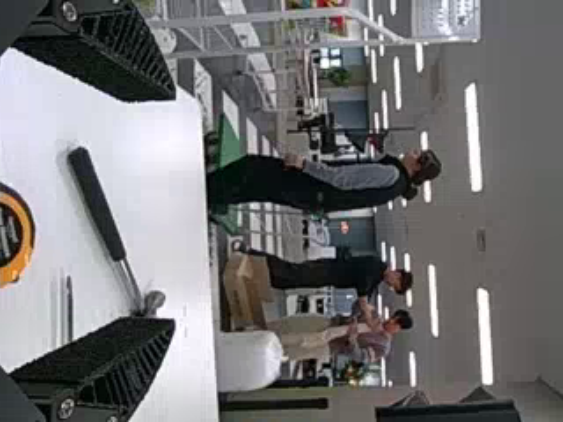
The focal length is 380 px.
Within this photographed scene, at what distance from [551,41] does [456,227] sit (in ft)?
9.600

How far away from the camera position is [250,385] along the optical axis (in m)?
2.590

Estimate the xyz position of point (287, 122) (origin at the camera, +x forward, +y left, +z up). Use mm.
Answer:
(7357, -136, 1711)

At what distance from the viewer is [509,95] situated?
3.487 m

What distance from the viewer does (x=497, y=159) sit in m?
3.825

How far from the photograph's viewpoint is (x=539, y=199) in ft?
9.906

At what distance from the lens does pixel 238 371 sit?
2.584 m

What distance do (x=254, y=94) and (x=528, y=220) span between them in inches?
139.58

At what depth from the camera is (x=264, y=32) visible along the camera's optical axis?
18.631ft

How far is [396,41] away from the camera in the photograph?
1038mm

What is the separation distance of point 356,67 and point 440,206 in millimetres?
3320

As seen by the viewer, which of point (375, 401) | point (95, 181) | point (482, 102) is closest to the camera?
point (95, 181)

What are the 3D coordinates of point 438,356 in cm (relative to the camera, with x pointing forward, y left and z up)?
(645.0, -276.5, -255.3)

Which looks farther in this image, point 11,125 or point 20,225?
point 11,125

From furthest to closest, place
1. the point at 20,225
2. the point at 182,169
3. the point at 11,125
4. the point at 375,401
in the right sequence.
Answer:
the point at 375,401 > the point at 182,169 > the point at 11,125 > the point at 20,225

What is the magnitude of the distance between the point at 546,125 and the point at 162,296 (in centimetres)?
337.0

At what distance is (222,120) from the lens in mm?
3017

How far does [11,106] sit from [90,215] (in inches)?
5.38

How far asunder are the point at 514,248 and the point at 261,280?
2449 mm

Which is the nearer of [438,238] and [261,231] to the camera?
[261,231]

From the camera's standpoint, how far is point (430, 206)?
661.6cm

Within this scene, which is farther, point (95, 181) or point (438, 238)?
point (438, 238)

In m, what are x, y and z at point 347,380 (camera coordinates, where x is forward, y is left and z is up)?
(9.769, -1.725, -4.412)
